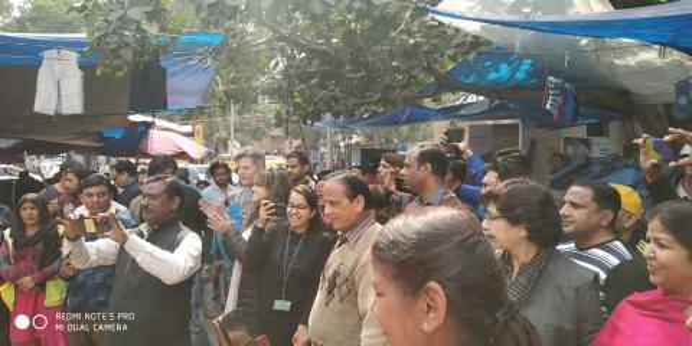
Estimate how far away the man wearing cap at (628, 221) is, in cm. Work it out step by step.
Edge pixels: (625, 185), (636, 250)
Physical size ~ 38.0 cm
Size in pixels = sqrt((636 - 625)**2 + (250 - 185)**2) = 66 px
Focal length ~ 670 px
Depth = focal length * physical size / size in pixels = 670 * 38.0 / 66 = 385.8 cm
